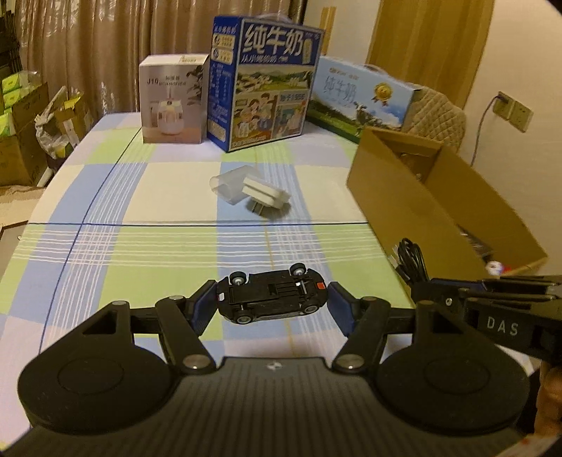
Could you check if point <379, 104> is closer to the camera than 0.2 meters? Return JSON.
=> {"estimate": false}
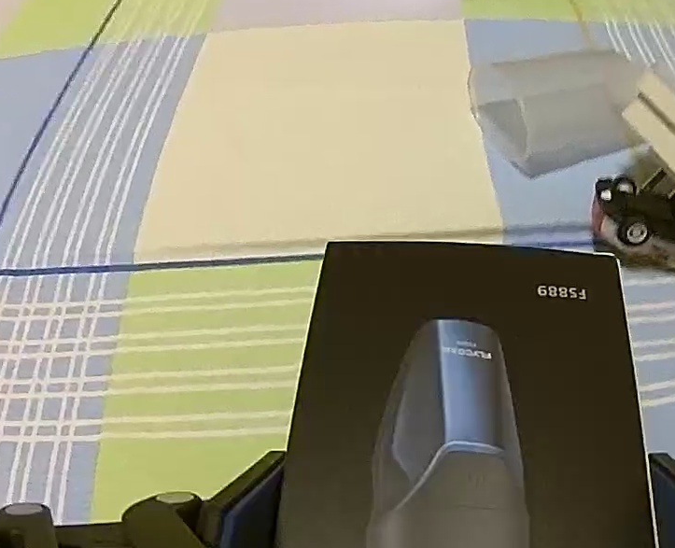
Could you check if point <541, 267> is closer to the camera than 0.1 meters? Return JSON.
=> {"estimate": false}
